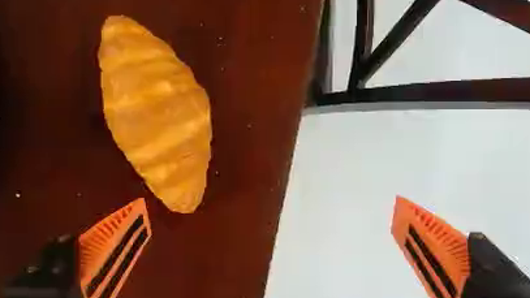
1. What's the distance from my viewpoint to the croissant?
0.198 metres
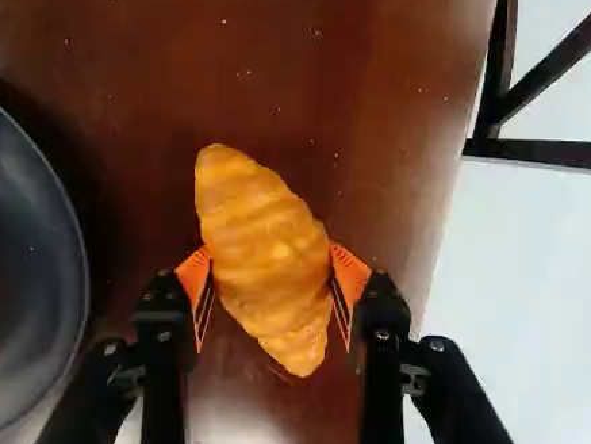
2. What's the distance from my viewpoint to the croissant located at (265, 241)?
0.158 metres
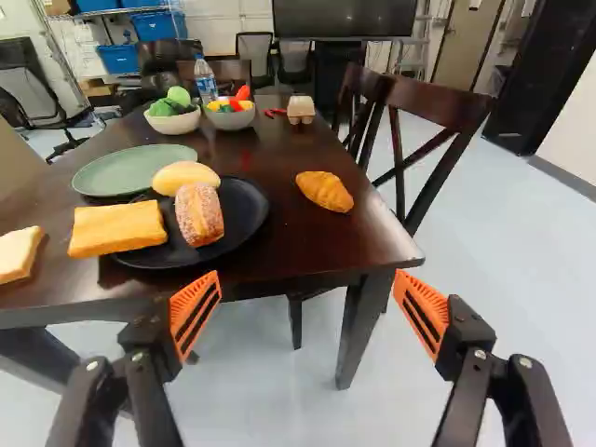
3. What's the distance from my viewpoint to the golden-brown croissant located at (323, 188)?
0.400 metres
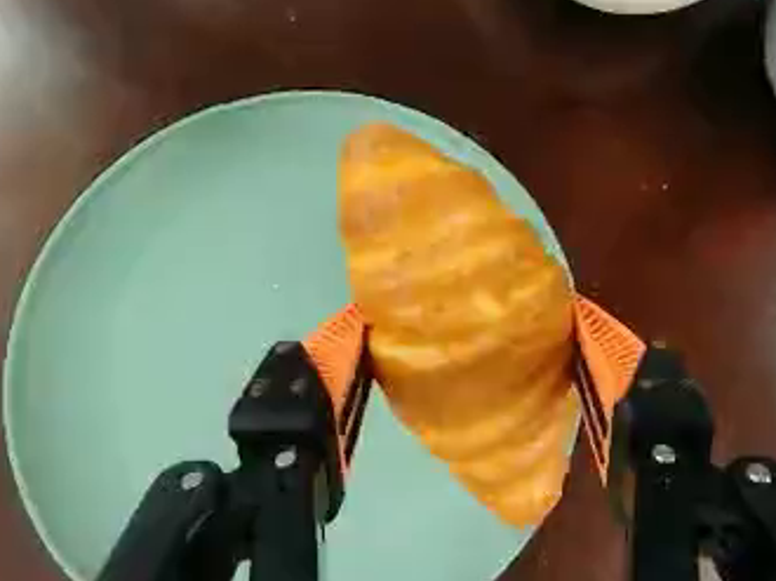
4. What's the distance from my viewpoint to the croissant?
0.158 metres
